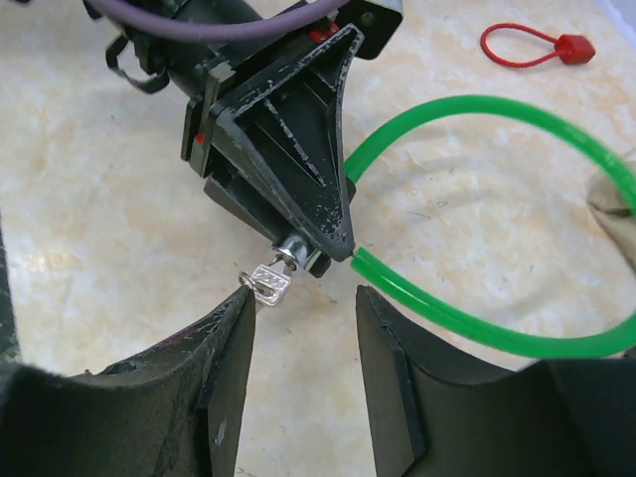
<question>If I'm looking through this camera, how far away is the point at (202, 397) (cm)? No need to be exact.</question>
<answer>Roughly 8 cm.</answer>
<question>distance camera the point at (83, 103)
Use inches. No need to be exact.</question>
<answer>Roughly 11 in.</answer>
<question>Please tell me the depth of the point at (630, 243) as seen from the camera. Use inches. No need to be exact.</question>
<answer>Roughly 13 in.</answer>
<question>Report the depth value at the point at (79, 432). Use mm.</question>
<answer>Roughly 41 mm.</answer>
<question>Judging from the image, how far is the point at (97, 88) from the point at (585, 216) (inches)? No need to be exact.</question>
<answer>Roughly 17 in.</answer>
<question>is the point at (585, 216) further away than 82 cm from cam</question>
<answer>No.</answer>
